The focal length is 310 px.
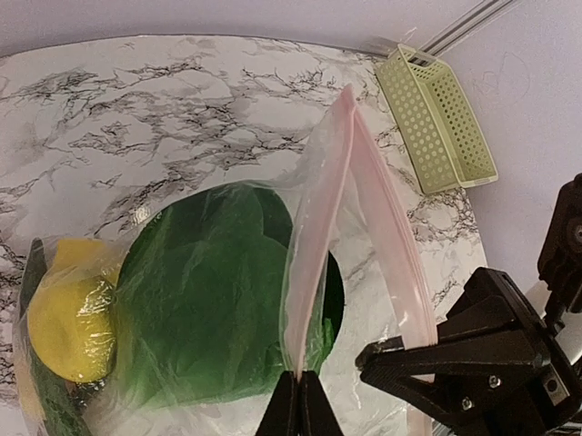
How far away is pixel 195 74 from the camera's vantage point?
1.180 ft

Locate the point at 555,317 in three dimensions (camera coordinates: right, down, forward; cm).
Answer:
(12.6, 4.6, 10.8)

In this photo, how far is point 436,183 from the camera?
493 millimetres

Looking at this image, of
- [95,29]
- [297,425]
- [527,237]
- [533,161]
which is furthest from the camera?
[527,237]

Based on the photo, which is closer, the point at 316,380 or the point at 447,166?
the point at 316,380

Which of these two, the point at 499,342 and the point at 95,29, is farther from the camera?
the point at 95,29

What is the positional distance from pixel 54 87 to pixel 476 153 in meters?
0.760

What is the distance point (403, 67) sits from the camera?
0.492m

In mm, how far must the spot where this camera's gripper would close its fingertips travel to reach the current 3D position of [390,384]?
50

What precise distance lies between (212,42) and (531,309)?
47.6 centimetres

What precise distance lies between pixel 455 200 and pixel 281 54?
0.445 m

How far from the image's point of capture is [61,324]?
5.44 inches

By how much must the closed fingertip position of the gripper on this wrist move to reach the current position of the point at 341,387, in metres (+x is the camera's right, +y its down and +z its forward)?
(0.057, 0.158, 0.263)

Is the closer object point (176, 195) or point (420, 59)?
point (176, 195)

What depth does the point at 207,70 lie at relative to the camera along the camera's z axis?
37.0cm

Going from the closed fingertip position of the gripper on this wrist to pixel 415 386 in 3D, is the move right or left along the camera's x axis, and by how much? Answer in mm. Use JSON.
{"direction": "right", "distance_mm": 54}

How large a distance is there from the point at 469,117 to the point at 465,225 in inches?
9.55

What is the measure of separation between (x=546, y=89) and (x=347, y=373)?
0.646 meters

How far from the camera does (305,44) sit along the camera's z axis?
1.561ft

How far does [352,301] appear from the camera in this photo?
15.55 inches

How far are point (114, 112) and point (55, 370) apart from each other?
281 millimetres

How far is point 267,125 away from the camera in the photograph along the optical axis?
1.299 feet

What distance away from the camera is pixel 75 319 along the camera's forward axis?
0.468ft

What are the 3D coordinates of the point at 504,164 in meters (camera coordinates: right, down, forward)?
(0.457, -0.131, 0.562)

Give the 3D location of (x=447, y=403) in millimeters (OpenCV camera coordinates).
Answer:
(77, 91, 124)

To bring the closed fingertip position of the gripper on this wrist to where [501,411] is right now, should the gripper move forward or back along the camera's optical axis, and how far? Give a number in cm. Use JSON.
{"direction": "forward", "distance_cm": 2.1}

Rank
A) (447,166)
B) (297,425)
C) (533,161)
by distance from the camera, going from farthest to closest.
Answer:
(533,161)
(447,166)
(297,425)
